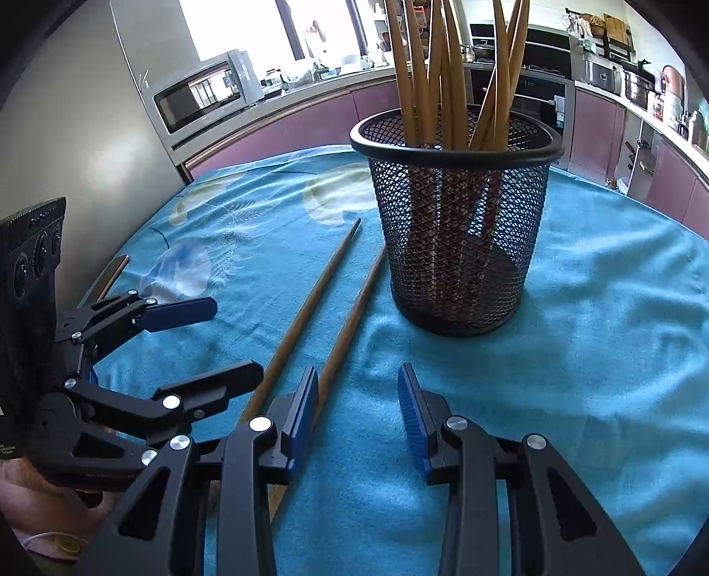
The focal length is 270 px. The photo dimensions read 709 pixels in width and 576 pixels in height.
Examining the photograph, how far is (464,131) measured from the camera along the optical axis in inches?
4.16

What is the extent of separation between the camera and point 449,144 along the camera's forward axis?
0.366ft

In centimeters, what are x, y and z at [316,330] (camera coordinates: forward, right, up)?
(16.2, -2.4, -1.4)

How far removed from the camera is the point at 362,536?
0.09m

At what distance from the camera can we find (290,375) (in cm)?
14.6

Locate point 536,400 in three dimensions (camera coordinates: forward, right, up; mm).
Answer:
(103, 86, -45)

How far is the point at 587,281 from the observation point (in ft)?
0.43

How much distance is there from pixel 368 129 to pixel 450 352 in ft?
0.38

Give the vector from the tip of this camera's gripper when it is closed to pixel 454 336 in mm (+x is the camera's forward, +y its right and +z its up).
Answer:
(8, 51, 21)

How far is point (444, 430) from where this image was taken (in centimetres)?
7.6

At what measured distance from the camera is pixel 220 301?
201mm

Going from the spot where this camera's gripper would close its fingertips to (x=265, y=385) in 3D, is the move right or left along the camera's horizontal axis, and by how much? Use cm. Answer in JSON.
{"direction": "left", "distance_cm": 5.1}

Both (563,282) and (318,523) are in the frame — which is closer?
(318,523)

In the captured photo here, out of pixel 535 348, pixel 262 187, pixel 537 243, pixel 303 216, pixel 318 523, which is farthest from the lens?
pixel 262 187

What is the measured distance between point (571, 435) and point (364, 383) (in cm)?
11.0

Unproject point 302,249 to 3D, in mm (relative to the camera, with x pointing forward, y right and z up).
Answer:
(216, -43, 47)

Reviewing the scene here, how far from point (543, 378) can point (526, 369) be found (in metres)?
0.01

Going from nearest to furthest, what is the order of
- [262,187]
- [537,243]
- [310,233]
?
[537,243]
[310,233]
[262,187]

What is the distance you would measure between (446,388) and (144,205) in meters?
0.65

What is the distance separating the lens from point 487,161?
6.2 cm

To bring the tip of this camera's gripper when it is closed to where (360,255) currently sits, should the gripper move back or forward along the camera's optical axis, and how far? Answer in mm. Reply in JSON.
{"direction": "forward", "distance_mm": 66}

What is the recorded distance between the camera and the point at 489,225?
0.09 meters

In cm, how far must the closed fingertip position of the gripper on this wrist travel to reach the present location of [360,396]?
0.8

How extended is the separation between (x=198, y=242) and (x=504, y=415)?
0.34 meters

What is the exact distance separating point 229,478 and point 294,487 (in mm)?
65

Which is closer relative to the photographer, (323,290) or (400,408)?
(400,408)
